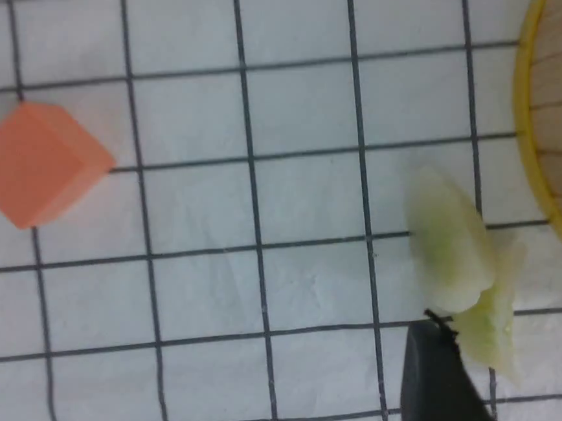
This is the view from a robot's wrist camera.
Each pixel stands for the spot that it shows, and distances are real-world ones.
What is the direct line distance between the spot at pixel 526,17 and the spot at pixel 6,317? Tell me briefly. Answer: 257mm
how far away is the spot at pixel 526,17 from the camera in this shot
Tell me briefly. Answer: The camera is 242mm from the spot at pixel 526,17.
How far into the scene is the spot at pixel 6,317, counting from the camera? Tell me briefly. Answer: Its depth is about 261mm.
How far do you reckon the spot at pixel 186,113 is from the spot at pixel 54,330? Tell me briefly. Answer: ~112mm
